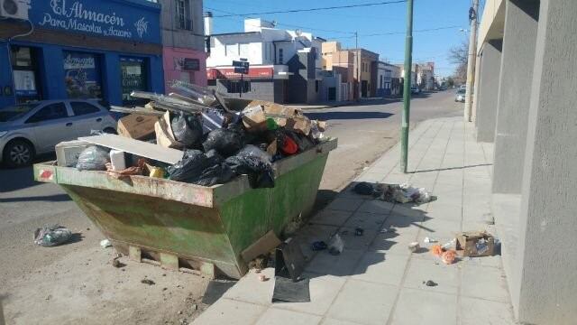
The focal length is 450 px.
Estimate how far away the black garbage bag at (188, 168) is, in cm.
363.3
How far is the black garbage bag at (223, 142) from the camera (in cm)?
422.7
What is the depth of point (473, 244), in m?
4.539
